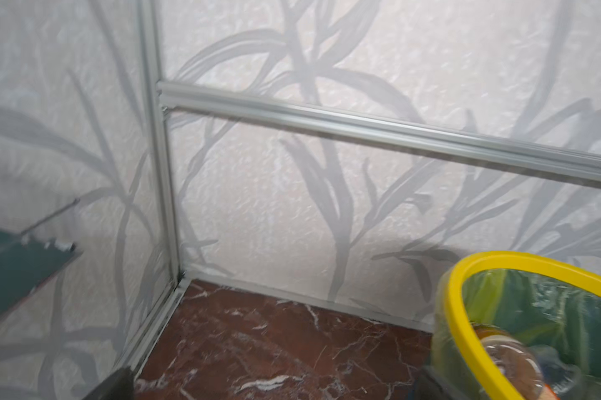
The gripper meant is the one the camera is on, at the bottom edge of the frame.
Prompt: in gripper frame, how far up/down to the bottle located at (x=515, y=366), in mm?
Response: It's 127 mm down in the gripper's frame.

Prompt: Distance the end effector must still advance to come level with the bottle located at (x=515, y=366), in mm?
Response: Roughly 104 mm ahead of the tips.

